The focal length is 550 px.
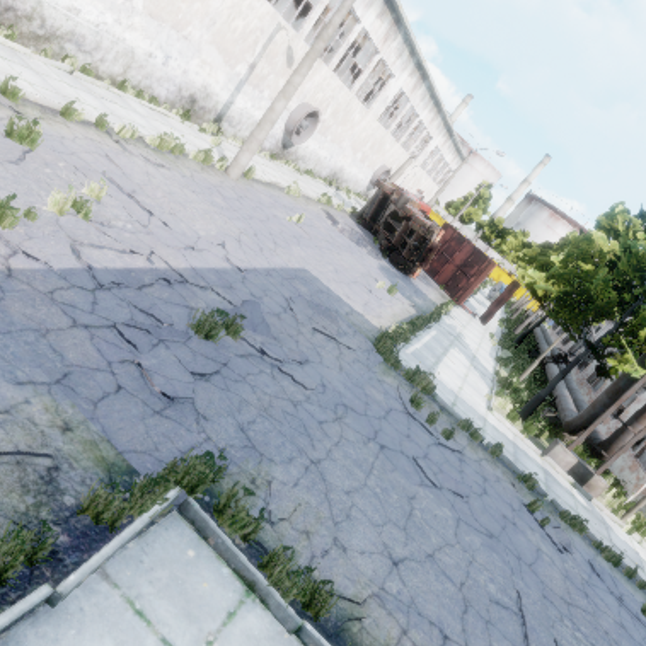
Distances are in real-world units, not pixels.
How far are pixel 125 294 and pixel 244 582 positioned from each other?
4391mm

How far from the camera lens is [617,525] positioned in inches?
583

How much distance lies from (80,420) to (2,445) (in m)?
0.88

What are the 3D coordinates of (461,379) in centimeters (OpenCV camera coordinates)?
(429, 175, 1677)

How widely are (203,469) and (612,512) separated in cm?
1445

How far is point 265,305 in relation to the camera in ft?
35.5

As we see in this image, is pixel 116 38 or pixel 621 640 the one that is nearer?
pixel 621 640

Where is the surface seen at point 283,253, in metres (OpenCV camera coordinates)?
(-1.07, -1.92, 15.10)

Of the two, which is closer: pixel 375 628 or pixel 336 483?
pixel 375 628

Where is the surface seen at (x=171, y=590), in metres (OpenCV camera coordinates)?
(-1.20, 2.12, 4.31)

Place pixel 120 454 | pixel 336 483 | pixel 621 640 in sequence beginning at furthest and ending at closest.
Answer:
1. pixel 621 640
2. pixel 336 483
3. pixel 120 454

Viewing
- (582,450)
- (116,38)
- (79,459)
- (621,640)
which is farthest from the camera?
(582,450)

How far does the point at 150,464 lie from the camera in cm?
529

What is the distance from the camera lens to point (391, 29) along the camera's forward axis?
3005 centimetres

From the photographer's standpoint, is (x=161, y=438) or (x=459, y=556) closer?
(x=161, y=438)

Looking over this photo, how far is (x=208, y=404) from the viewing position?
6.75 metres

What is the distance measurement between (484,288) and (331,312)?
49.0 metres

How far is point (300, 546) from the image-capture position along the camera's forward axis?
18.8 feet

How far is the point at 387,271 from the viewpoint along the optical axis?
80.0ft

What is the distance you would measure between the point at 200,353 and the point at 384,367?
5997 mm

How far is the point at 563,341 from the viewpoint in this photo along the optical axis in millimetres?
49709

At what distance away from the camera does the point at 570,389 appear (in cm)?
2374

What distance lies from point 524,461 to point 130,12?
56.4 feet
